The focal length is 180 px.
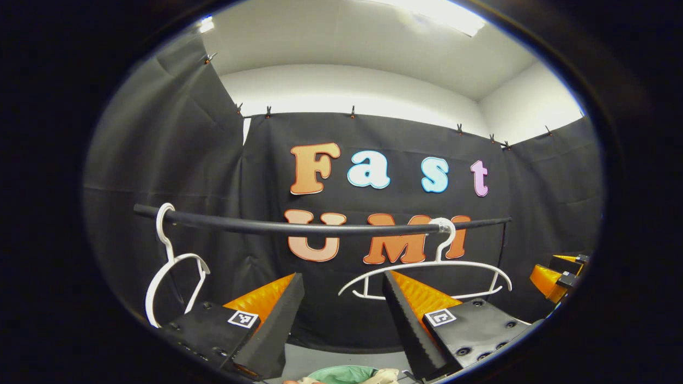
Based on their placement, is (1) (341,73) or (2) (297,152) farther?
(1) (341,73)

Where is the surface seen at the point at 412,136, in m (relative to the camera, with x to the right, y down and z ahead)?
(0.460, -0.412, 1.025)

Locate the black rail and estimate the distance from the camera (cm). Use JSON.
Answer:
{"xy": [298, 229], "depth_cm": 19.1}

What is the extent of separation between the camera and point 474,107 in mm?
1470

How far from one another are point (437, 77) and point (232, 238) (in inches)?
104.45

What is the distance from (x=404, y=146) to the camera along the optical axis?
3.316 feet

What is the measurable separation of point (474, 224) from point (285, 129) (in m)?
1.129

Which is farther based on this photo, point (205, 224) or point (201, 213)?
point (201, 213)

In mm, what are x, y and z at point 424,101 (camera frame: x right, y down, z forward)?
(774, -978, 1294)

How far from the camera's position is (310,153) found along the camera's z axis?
3.262ft

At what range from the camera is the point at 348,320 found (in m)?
0.818

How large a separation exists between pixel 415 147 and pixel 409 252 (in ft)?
2.370

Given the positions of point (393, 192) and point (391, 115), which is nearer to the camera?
point (393, 192)

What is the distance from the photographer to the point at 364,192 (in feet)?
3.139

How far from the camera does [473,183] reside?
0.939 metres

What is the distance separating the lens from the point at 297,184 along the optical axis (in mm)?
953

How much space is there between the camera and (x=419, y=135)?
102.7cm

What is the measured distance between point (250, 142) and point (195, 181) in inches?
22.50

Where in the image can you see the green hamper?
[342,372]
